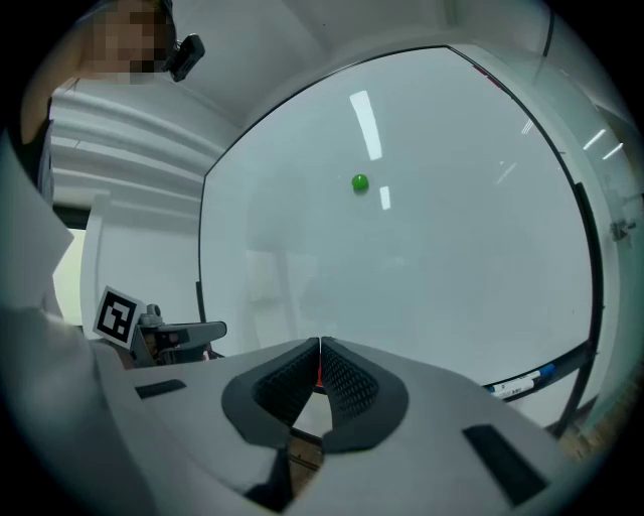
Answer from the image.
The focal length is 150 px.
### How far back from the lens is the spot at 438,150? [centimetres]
Somewhere near 19.3 centimetres.

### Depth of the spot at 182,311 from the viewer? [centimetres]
It's 92.1 centimetres away.

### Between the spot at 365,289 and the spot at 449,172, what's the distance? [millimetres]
Around 247 millimetres, point to point.

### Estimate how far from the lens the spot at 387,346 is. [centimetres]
Approximately 22.5 centimetres.

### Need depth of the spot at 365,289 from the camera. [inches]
Roughly 9.8 inches.

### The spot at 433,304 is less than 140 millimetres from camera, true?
no

